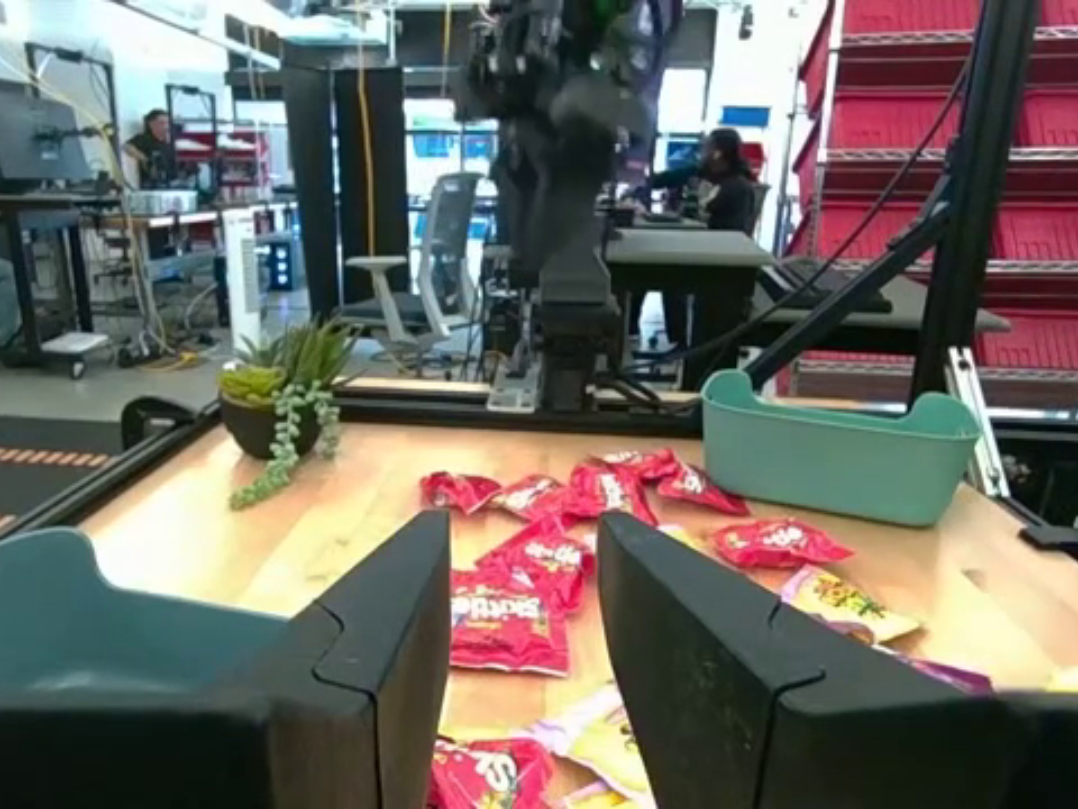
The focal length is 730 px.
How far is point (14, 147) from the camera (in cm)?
390.2
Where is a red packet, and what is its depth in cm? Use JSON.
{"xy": [508, 621], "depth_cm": 39.7}
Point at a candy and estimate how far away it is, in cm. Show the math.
Position in the image: (773, 542)
Opposite edges: (715, 543), (838, 543)
Size in the image = 838 − 715 = 123 px
Real size ≈ 8.4 cm
Distance = focal length × real size / size in the image = 730 × 8.4 / 123 = 49.9 cm
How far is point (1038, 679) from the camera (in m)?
0.383
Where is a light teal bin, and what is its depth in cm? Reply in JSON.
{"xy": [874, 468], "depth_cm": 54.5}
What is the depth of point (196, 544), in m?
0.515
